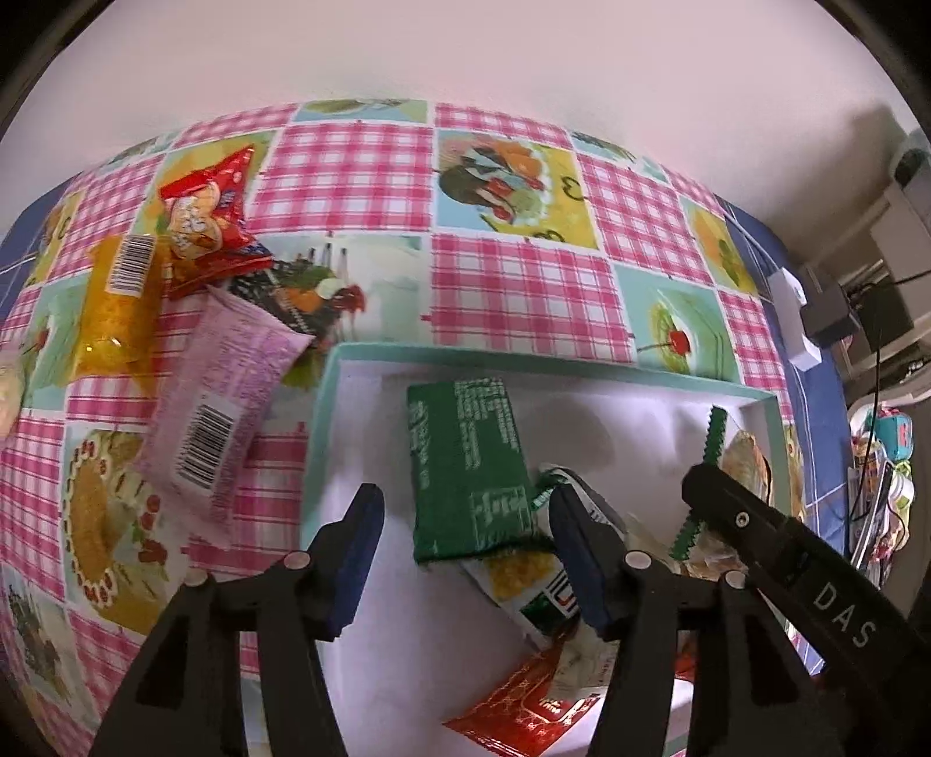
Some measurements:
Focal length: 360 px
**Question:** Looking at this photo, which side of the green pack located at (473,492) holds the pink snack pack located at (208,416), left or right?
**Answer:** left

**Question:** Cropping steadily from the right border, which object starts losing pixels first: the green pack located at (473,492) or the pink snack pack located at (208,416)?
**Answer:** the green pack

